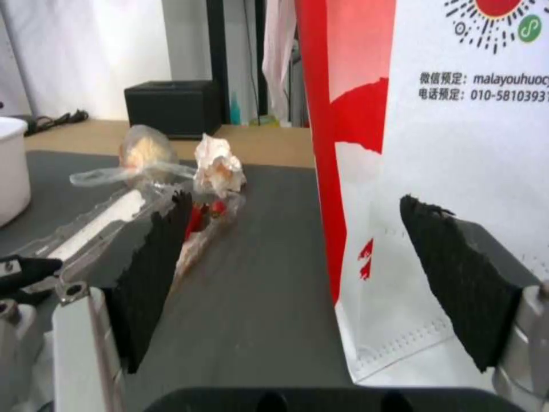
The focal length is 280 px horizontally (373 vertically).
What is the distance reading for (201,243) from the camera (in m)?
0.351

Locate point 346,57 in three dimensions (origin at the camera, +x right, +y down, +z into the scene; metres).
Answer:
(0.044, -0.070, 0.175)

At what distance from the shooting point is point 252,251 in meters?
0.347

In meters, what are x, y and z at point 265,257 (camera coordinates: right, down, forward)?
(-0.012, 0.047, 0.337)

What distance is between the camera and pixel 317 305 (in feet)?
0.911

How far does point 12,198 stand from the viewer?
1.319ft

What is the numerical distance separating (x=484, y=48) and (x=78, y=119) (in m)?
1.050

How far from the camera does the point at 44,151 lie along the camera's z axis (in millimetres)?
644

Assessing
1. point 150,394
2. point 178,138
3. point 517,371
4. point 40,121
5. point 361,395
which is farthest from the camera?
point 40,121

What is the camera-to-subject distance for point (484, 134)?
0.143 meters

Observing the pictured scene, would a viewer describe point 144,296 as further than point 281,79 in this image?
No

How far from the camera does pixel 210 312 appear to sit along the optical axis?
275 millimetres

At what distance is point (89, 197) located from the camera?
462 millimetres

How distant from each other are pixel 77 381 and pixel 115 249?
1.48 inches

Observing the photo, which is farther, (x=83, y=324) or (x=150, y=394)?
(x=150, y=394)

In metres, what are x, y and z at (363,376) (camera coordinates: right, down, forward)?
(0.065, 0.095, 0.205)

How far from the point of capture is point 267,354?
239mm

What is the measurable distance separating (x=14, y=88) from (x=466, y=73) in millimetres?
1233

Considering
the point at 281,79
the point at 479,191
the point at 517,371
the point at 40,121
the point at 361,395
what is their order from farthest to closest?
the point at 40,121 > the point at 281,79 > the point at 479,191 > the point at 517,371 > the point at 361,395

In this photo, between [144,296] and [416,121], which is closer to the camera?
[144,296]

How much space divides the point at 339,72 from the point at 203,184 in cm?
30.8

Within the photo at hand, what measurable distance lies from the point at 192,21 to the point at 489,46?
927 millimetres

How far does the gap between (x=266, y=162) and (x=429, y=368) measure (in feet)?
1.411
